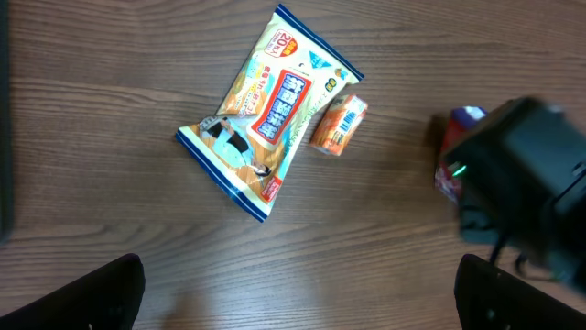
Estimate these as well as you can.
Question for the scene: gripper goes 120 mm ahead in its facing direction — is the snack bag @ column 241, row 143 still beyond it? yes
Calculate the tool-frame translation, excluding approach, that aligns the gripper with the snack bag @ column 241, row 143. left 5.9 cm, down 5.2 cm
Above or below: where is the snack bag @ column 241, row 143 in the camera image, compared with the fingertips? above
